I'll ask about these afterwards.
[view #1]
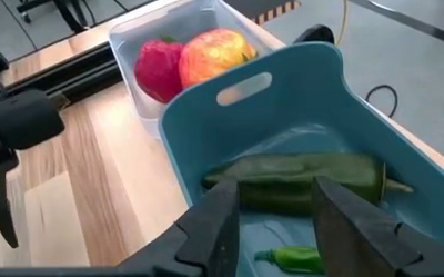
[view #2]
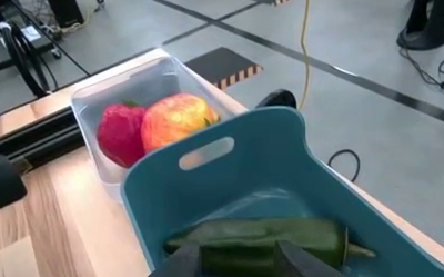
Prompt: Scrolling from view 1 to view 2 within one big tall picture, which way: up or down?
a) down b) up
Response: b

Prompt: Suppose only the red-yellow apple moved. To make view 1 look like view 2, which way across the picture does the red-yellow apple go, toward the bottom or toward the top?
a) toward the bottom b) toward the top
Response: a

